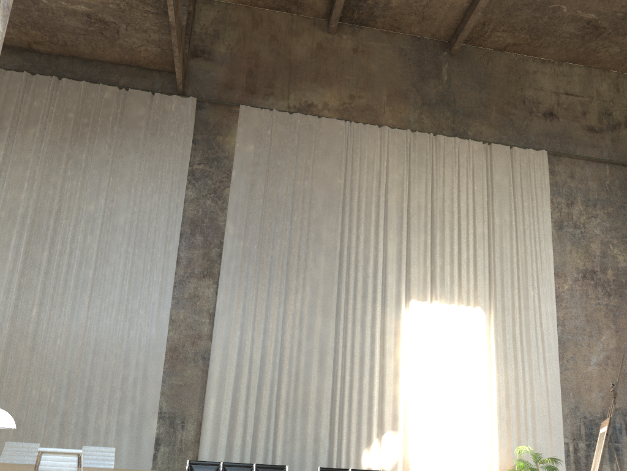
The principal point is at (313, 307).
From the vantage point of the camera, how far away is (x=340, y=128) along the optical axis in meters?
12.7

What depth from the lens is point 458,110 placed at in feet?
44.4

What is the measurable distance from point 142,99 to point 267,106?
9.22 feet

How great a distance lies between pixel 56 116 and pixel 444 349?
9.79 metres

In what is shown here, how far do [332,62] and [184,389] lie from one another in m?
8.61

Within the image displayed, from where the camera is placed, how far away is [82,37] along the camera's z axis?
11515 millimetres

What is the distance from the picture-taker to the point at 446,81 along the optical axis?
13686mm

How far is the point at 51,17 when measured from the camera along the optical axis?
36.1 feet

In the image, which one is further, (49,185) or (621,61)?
(621,61)

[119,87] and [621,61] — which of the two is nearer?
[119,87]

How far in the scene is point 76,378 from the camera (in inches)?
406

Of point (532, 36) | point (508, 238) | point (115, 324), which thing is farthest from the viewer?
point (532, 36)

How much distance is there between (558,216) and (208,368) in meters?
9.20

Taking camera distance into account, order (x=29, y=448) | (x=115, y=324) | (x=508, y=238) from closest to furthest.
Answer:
(x=29, y=448) → (x=115, y=324) → (x=508, y=238)

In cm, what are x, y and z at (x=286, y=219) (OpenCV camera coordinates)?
(-59, -197, 1193)

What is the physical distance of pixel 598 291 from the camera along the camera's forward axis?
12968mm

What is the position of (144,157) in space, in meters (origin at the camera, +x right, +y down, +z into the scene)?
(-3.65, -3.26, 11.64)

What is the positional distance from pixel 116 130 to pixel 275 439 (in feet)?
24.3

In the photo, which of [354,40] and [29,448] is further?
[354,40]

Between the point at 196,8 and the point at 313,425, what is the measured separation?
10.2 m

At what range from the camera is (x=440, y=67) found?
45.2 ft

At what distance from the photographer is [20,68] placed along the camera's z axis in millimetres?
11857

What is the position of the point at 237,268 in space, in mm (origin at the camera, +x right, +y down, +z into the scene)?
(-1619, -849, 11425)
